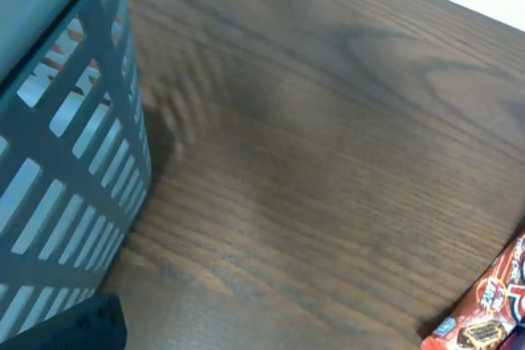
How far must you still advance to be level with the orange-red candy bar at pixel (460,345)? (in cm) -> Roughly 16.2 cm.
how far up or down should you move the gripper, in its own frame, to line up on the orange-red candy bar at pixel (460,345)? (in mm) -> Go 194 mm down.
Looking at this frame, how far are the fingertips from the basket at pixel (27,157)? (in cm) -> About 11.3 cm.
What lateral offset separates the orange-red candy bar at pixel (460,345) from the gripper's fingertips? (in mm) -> 101 mm to the right, approximately.
